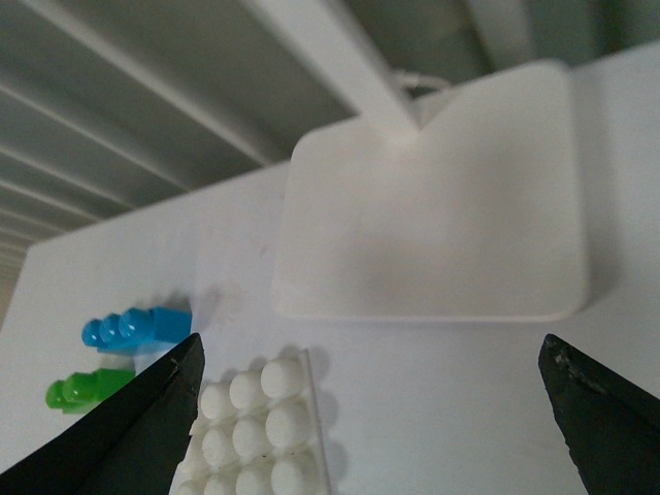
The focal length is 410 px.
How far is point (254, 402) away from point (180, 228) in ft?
0.92

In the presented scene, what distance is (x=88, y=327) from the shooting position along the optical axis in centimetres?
43.8

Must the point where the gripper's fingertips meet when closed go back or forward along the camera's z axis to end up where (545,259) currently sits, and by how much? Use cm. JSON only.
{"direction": "forward", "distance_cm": 11.8}

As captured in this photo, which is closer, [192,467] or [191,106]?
[192,467]

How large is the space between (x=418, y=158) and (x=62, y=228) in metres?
0.69

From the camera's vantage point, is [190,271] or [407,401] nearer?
[407,401]

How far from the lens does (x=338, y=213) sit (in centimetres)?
32.0

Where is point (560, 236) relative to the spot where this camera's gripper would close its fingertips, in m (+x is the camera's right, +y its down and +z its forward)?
(0.115, -0.031, 0.117)

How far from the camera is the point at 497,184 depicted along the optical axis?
0.25 meters

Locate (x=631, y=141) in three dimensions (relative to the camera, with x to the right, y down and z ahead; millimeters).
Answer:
(170, -62, 229)

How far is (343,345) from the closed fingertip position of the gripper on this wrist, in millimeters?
202

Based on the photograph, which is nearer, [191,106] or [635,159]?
[635,159]

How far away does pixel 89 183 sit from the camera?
0.59 m

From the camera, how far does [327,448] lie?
0.908 feet

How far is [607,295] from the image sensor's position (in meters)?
0.21

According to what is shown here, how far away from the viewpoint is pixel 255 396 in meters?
0.29

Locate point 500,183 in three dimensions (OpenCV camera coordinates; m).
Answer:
(0.103, -0.042, 0.247)

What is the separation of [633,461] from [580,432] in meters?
0.01

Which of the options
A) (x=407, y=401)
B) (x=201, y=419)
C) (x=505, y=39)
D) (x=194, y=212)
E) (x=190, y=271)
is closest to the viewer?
(x=407, y=401)

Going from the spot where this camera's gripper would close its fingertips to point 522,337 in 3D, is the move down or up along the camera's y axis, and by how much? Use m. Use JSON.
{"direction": "down", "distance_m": 0.025}

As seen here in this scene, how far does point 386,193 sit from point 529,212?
0.331ft

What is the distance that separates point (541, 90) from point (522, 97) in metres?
0.01

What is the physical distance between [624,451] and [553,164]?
0.19 metres

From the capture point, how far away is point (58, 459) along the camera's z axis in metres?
0.06

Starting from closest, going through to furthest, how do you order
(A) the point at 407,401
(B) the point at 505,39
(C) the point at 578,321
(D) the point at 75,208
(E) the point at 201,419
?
(C) the point at 578,321 → (A) the point at 407,401 → (B) the point at 505,39 → (E) the point at 201,419 → (D) the point at 75,208

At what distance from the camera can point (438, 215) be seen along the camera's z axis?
0.27 m

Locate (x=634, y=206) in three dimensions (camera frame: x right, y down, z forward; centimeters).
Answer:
(16.3, -2.5, 21.8)
